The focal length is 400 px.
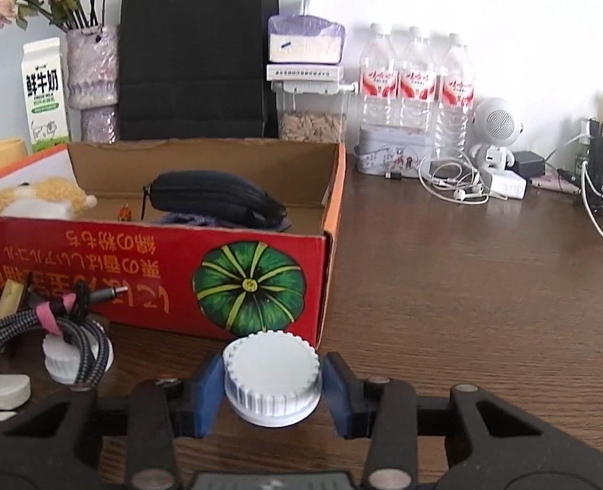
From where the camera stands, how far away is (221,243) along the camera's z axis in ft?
0.628

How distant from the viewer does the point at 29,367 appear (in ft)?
0.603

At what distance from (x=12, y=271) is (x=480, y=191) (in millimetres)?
515

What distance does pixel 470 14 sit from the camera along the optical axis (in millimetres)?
550

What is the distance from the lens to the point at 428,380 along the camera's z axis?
0.657 feet

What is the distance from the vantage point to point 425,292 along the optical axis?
28.1 cm

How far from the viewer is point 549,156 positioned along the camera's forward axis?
0.596m

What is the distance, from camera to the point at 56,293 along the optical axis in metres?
0.223

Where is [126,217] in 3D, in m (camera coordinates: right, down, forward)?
(-0.169, -0.029, 0.366)

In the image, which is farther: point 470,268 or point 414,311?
point 470,268

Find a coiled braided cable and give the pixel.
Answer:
[18, 353]

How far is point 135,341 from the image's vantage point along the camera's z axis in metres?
0.216

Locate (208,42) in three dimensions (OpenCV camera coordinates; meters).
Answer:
(-0.134, -0.307, 0.540)

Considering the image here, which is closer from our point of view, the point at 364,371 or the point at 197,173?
the point at 364,371

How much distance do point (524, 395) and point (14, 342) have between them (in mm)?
305

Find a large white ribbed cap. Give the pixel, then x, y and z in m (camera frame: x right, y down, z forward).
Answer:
(271, 372), at (-0.009, 0.040, 0.124)

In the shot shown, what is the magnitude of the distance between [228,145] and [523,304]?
309 millimetres

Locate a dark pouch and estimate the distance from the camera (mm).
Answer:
(213, 198), 242 mm

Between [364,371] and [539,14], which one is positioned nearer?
[364,371]

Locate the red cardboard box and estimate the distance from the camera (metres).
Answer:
(99, 266), 0.207 metres

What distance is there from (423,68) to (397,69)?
0.042m
